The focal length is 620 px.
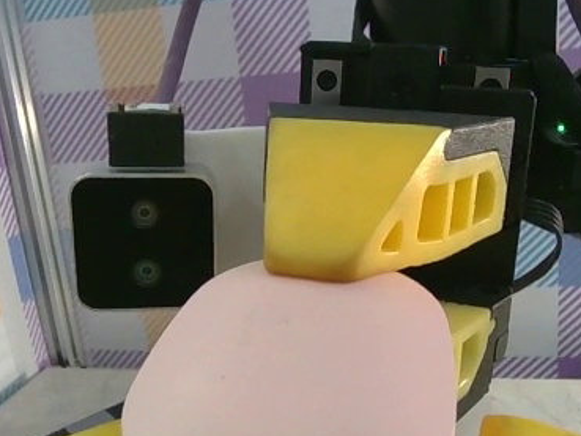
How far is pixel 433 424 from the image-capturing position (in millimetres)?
69

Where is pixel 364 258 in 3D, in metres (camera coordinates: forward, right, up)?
(0.095, 0.011, -0.006)

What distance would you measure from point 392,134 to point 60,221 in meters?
0.793

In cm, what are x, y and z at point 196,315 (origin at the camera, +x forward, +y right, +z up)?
(8.7, -1.3, -1.4)

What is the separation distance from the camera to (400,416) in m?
0.070

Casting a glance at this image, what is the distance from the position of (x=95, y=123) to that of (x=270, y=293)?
2.455 feet

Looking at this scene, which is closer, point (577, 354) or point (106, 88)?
point (577, 354)

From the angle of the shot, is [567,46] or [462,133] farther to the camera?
[567,46]

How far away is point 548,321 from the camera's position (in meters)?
0.704

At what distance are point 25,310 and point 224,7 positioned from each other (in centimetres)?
46.6

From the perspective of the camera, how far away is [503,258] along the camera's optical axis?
0.161 m

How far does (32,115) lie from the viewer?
0.793m

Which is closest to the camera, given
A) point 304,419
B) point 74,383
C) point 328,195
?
point 304,419

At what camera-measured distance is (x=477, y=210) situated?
0.130 m

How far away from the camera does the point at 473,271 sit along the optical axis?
0.535 feet

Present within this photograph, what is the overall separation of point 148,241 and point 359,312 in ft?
0.351

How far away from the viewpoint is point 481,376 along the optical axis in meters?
0.146

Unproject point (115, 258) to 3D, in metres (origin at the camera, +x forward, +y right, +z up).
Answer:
(0.180, -0.050, -0.012)

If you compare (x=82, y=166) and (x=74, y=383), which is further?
(x=82, y=166)

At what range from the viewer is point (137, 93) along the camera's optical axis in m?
0.761

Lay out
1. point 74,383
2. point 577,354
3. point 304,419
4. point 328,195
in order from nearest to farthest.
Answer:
point 304,419 → point 328,195 → point 577,354 → point 74,383
